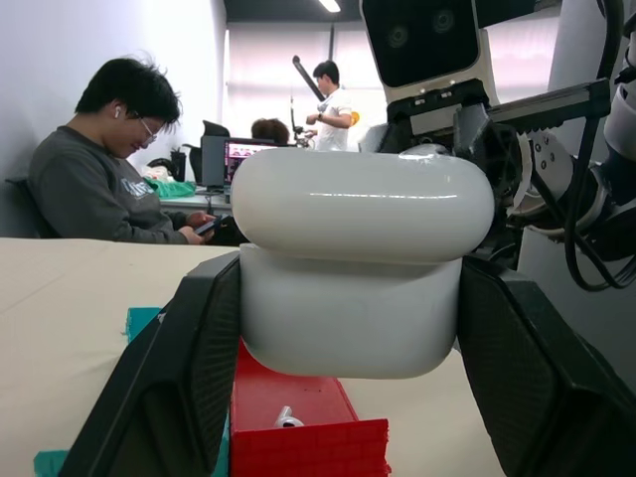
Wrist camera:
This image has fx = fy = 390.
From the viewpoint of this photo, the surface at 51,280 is 47.3 centimetres away.
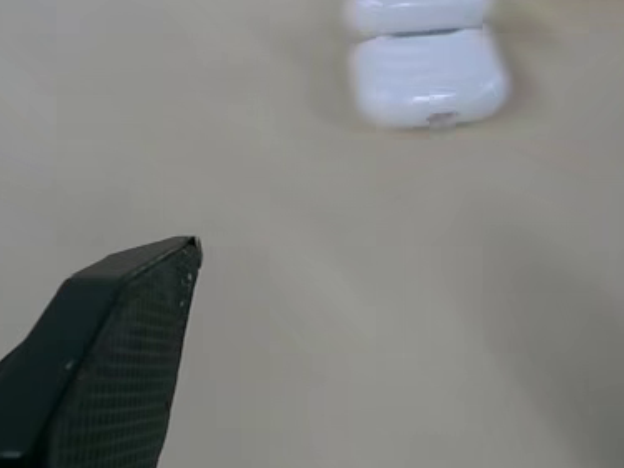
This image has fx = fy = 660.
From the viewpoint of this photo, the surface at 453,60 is 21.4 centimetres away.
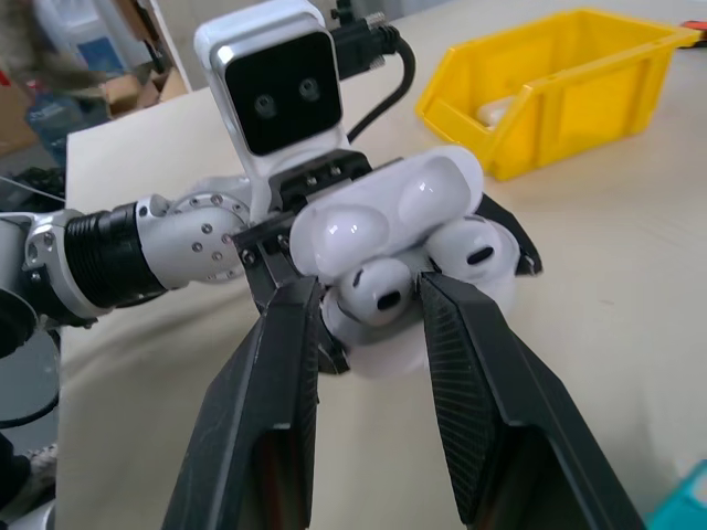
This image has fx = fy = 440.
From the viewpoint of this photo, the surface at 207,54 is 15.6 centimetres away.
